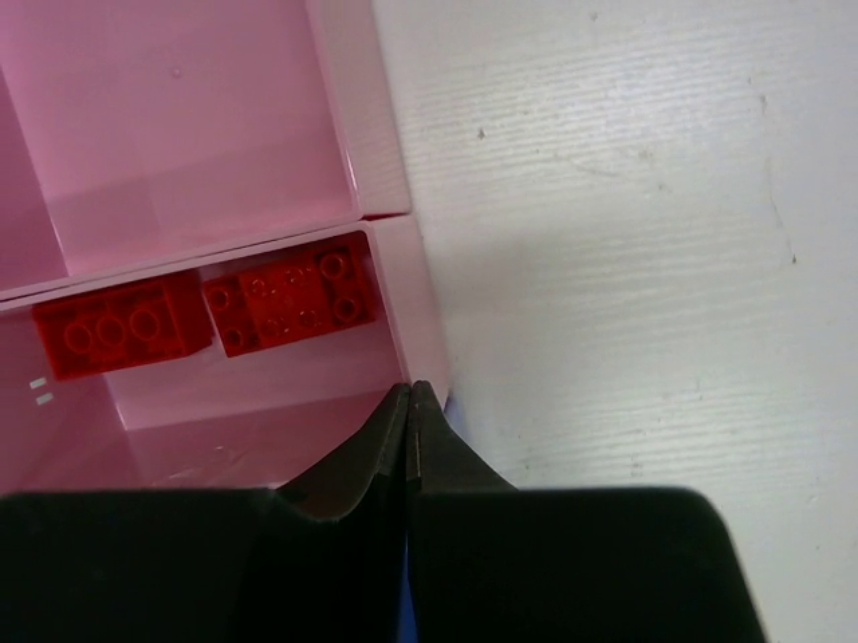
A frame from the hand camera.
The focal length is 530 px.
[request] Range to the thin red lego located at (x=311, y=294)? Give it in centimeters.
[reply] 19.6
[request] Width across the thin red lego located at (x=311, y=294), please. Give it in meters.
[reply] 0.031
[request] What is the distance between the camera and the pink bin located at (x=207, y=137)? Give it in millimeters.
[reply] 210
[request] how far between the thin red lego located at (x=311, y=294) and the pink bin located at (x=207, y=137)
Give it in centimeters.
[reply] 7.9
